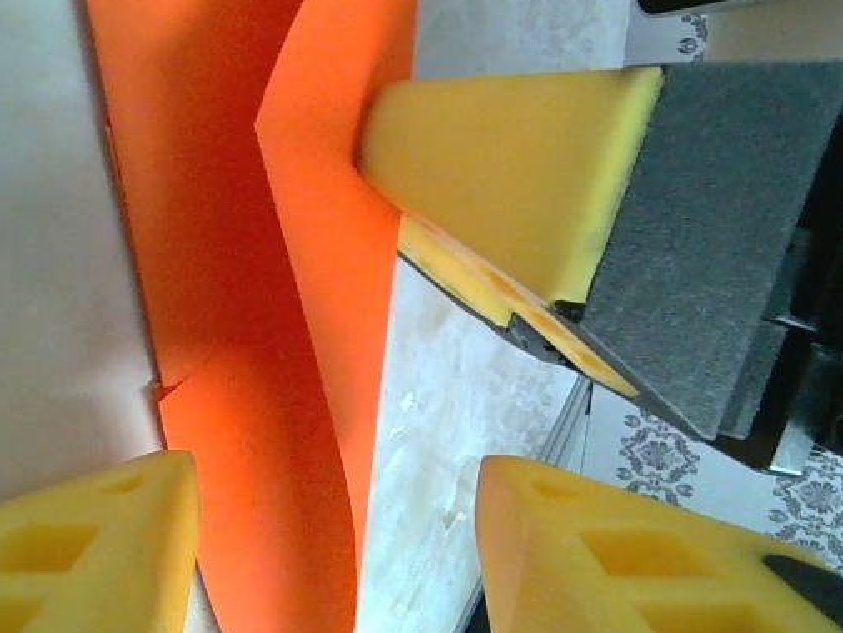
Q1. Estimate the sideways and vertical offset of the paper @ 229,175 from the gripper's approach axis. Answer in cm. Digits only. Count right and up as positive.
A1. [-1.7, 3.7]

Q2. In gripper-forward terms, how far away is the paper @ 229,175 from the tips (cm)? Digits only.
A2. 2.6

